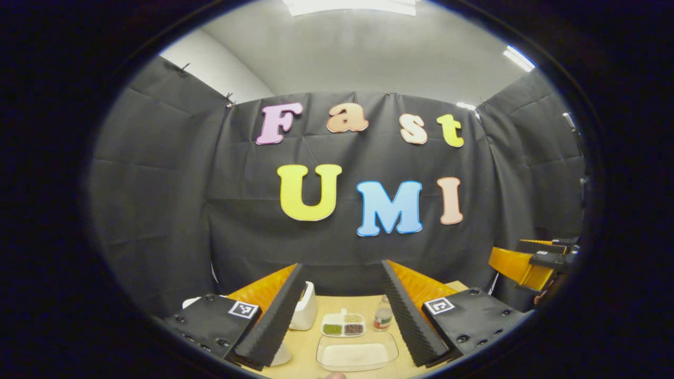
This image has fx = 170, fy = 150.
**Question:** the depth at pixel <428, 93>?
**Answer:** Somewhere near 183.7 cm.

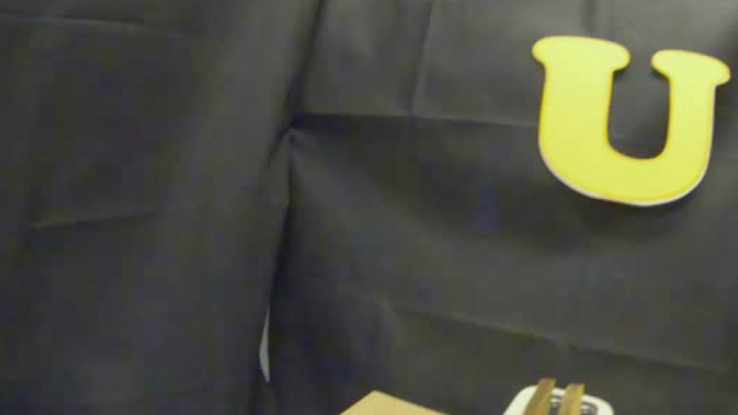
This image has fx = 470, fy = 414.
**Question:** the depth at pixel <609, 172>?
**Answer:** Somewhere near 58.0 cm.

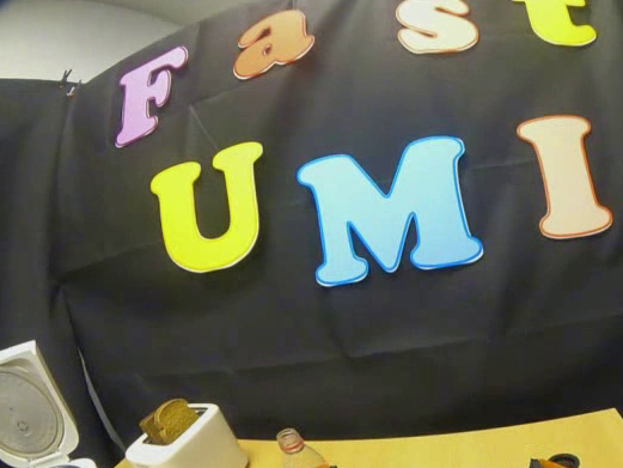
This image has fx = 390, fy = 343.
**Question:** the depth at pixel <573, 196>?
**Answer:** Somewhere near 63.4 cm.

